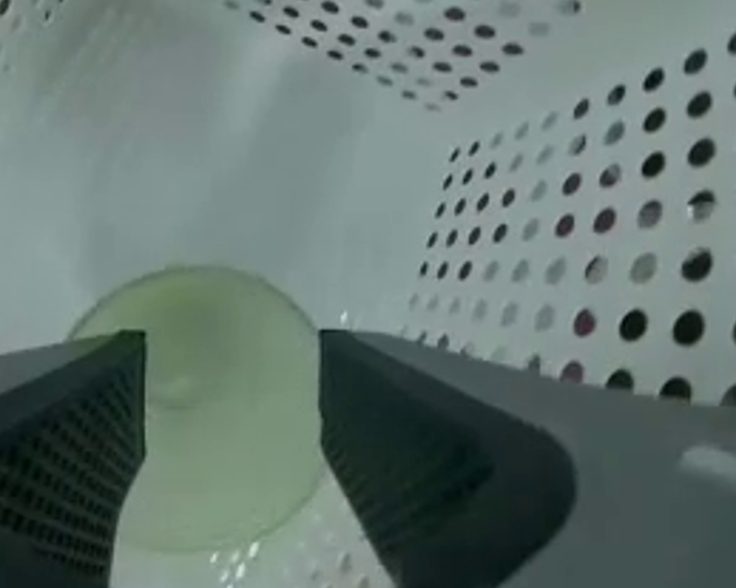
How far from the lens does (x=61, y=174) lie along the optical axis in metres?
0.186

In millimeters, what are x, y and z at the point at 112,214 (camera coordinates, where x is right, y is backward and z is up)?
(-135, -201, 35)

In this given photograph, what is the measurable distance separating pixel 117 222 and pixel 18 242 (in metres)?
0.058

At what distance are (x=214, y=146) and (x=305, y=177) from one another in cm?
5.5

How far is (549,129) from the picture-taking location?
0.593 ft

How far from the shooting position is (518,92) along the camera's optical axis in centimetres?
19.1

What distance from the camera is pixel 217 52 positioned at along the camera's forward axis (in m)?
0.200

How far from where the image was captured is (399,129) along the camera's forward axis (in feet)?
0.793

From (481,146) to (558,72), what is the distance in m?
0.060

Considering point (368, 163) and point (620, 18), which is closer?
point (620, 18)

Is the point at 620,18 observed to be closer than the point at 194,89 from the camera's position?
Yes

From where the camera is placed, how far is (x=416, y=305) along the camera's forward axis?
23.3 cm

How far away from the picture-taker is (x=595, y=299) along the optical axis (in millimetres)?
142

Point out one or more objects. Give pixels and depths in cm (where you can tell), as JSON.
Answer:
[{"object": "basket floor", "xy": [203, 120], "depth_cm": 20.9}, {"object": "pale green cup", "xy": [214, 444]}]

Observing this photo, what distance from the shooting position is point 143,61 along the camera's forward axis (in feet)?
0.620

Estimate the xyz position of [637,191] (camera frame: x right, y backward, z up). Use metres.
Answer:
(0.090, -0.136, 0.027)

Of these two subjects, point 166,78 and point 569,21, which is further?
point 166,78

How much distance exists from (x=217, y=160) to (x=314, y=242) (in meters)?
0.071
